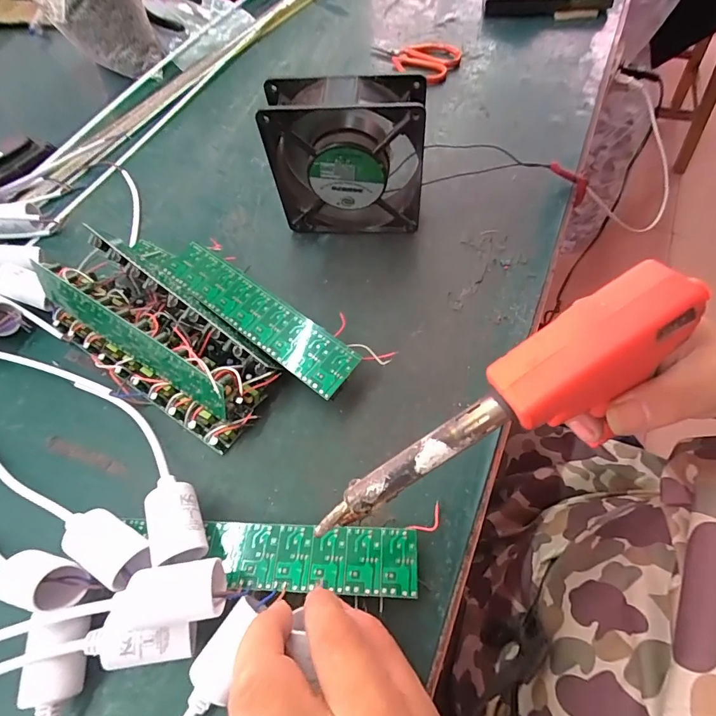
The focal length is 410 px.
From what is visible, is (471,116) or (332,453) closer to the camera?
(332,453)

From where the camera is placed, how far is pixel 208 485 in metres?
0.28

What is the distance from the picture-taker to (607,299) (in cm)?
16.3

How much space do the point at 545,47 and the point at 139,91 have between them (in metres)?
0.51

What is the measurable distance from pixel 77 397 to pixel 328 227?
255 millimetres

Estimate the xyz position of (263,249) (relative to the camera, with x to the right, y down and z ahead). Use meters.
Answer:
(-0.090, -0.102, 0.391)

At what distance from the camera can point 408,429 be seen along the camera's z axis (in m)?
0.30

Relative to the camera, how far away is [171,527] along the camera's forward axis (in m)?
0.23

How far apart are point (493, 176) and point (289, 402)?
280 mm

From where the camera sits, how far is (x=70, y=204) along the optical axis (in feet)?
1.46

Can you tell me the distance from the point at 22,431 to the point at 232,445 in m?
0.17

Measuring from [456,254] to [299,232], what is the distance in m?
0.15

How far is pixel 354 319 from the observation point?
13.35 inches

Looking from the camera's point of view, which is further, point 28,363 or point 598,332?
point 28,363

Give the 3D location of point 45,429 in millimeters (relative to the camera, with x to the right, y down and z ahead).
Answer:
(-238, 54, 315)

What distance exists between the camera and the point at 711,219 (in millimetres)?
1367

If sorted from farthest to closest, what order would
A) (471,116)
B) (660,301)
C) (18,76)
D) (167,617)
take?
(18,76), (471,116), (167,617), (660,301)

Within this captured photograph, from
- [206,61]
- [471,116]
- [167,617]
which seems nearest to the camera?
[167,617]

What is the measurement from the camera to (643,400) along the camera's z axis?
0.647ft

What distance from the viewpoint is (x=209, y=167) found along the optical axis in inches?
17.94

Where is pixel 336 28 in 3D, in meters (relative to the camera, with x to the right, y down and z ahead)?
(-0.032, -0.480, 0.604)

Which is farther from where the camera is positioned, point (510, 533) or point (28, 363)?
point (510, 533)

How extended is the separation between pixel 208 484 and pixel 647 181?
1.53 metres
